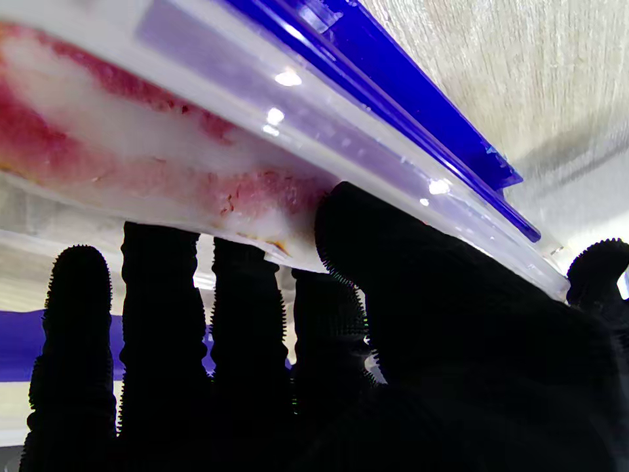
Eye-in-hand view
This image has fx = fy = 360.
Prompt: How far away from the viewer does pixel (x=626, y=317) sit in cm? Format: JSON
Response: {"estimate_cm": 12.7}

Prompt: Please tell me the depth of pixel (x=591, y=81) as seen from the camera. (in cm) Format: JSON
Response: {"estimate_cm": 16.1}

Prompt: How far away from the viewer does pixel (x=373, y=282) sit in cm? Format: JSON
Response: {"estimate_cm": 7.6}

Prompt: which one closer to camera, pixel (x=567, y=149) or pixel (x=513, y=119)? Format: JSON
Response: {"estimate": "pixel (x=513, y=119)"}

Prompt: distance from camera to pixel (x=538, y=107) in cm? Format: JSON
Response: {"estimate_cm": 16.3}

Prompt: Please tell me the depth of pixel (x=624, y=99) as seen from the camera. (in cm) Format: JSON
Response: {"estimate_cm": 17.8}

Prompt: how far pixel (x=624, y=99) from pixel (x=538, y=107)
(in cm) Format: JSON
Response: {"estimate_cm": 4.7}

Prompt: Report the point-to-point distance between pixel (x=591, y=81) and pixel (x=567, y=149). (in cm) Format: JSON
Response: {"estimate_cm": 4.2}

